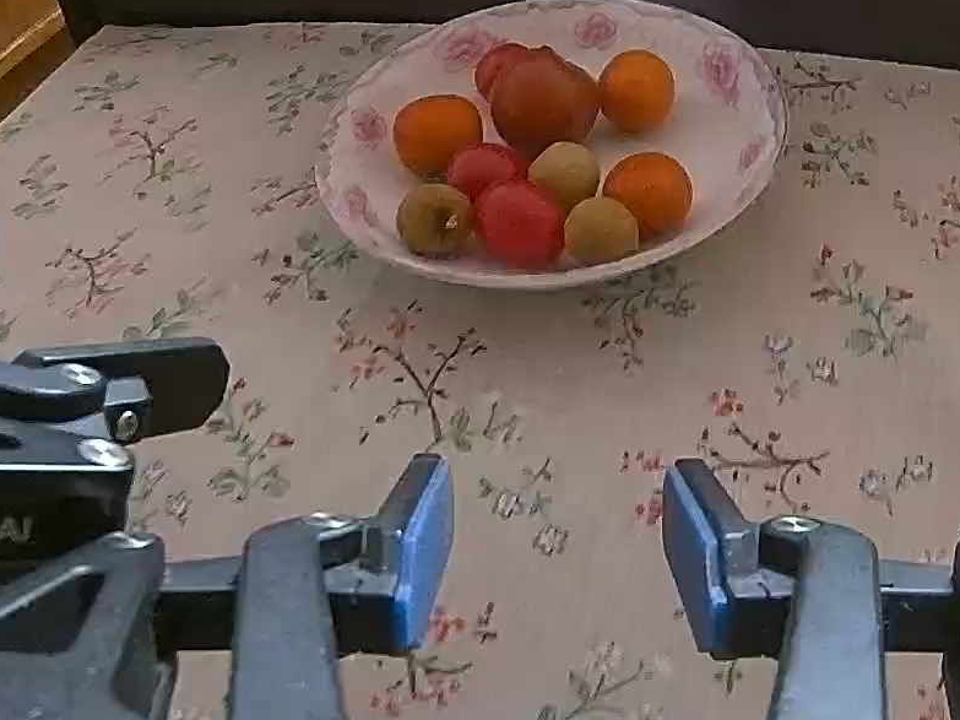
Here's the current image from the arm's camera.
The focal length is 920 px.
1. What horizontal direction, left or right, takes the rose-patterned plate at x=726, y=126 to the red tomato at x=521, y=220 in this picture?
[A] left
[B] right
[A] left
2. Measured against the rose-patterned plate at x=726, y=126, does the small orange fruit at x=433, y=126 sit left or right in the frame?
[A] right
[B] left
[B] left
3. If the gripper fingers can only open to 2 centimeters, is the red tomato at x=521, y=220 narrow enough to fit between them?
[A] Yes
[B] No
[B] No
